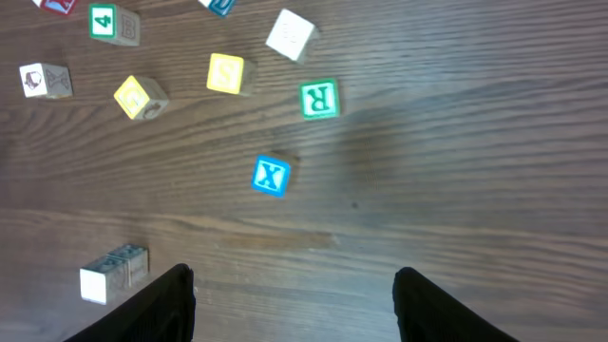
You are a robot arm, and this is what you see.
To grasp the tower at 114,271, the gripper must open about 4.1 centimeters.
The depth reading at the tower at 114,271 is 30.0 centimeters.
